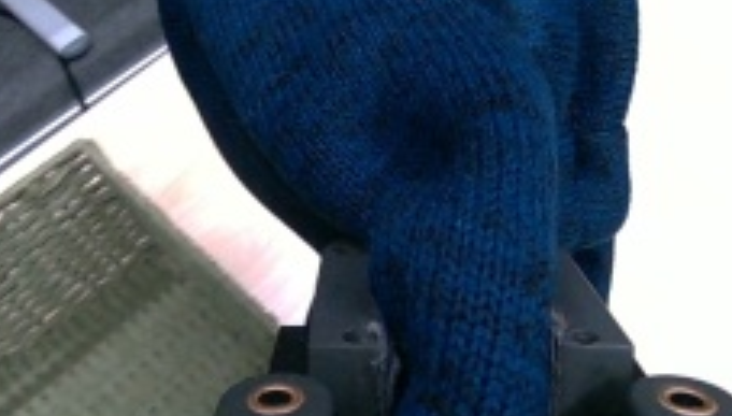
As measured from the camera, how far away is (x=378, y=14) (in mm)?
108

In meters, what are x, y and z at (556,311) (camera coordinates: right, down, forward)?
(0.024, 0.013, 0.086)

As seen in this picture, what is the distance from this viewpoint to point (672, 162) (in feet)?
1.579

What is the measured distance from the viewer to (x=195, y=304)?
43.7cm

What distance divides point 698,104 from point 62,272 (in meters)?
0.446

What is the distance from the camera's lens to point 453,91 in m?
0.096

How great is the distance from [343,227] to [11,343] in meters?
0.382

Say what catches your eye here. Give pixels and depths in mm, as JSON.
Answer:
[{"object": "dark blue knitted garment", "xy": [453, 182], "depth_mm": 91}]

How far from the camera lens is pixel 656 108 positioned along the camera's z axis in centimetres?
50.8

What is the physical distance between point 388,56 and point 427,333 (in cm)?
4.4

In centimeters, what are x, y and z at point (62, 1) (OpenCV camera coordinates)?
(-69.6, -47.3, 163.3)

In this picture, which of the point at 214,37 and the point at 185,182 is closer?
the point at 214,37

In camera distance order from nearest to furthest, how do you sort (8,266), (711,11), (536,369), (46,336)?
(536,369), (8,266), (46,336), (711,11)

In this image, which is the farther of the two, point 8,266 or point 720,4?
point 720,4

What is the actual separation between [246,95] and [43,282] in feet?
1.134

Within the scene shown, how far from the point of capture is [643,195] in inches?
18.46

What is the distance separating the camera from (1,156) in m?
1.399

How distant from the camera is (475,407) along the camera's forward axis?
0.251 ft
